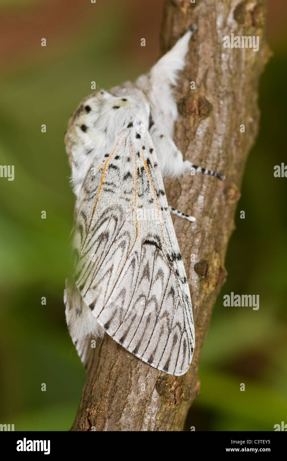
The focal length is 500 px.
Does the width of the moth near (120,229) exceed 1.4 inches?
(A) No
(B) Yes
A
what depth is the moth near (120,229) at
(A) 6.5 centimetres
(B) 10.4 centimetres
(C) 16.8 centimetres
A
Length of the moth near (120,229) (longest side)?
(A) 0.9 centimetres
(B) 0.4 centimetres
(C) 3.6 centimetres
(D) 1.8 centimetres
C
